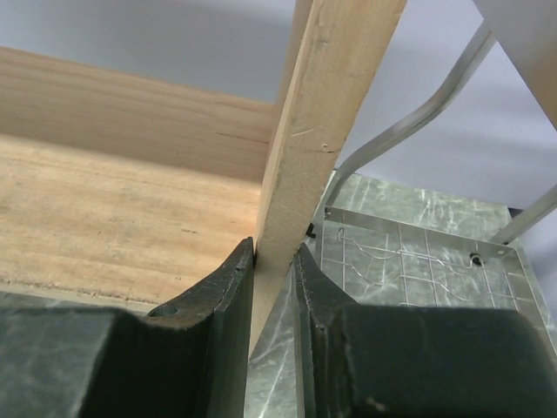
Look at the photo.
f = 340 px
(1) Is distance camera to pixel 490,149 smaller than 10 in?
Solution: No
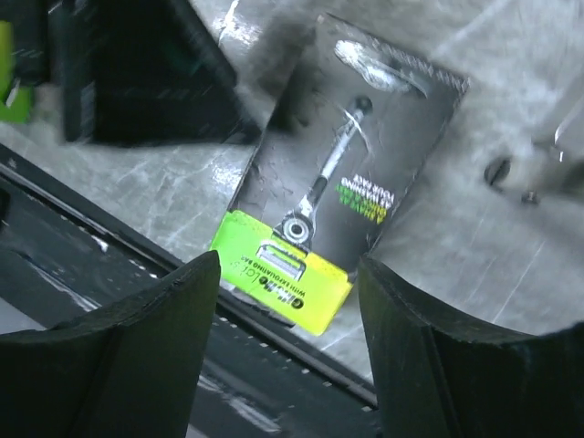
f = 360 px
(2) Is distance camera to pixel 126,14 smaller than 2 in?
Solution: No
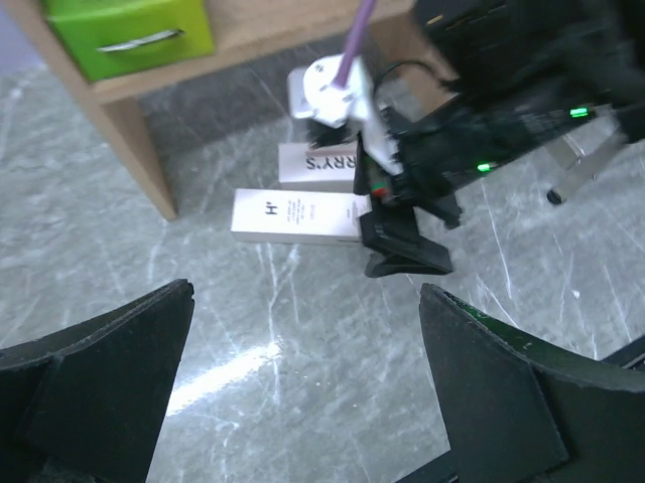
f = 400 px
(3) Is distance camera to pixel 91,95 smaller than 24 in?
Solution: Yes
